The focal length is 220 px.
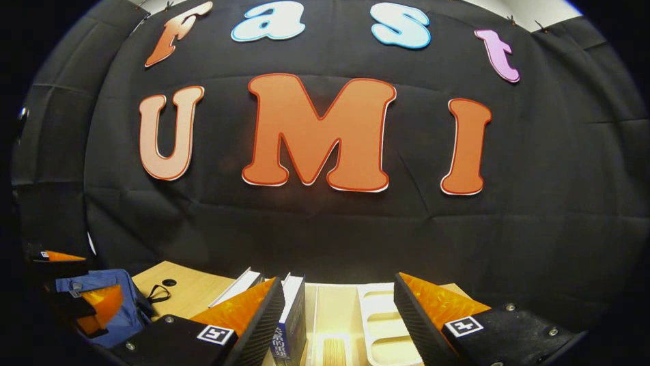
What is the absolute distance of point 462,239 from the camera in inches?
21.49

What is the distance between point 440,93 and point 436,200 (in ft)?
1.07

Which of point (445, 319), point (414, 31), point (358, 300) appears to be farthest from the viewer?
point (414, 31)

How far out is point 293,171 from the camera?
53.1cm

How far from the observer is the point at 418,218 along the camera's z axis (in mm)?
541

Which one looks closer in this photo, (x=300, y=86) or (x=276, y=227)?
(x=300, y=86)

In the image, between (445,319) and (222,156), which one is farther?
(222,156)

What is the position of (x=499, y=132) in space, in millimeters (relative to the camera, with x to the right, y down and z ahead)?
(520, -170, 483)

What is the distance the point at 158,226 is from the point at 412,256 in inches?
34.34

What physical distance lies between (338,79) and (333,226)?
42.7 centimetres

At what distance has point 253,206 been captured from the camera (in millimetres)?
563

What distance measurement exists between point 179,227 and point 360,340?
668 millimetres

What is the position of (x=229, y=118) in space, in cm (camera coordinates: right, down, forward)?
(-25.5, -19.3, 51.8)

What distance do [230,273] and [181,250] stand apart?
215 millimetres

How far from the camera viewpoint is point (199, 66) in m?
0.51

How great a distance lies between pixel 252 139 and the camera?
20.62 inches

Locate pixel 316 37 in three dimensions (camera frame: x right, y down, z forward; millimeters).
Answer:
(-27, -466, 492)

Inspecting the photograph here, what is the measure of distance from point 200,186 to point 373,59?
0.62m

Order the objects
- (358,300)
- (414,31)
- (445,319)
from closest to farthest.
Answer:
(445,319), (358,300), (414,31)

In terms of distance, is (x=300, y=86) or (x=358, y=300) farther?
(x=300, y=86)

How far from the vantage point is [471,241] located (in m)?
0.55

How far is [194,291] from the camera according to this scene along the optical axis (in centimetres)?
52.5

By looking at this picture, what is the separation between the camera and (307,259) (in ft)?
1.94
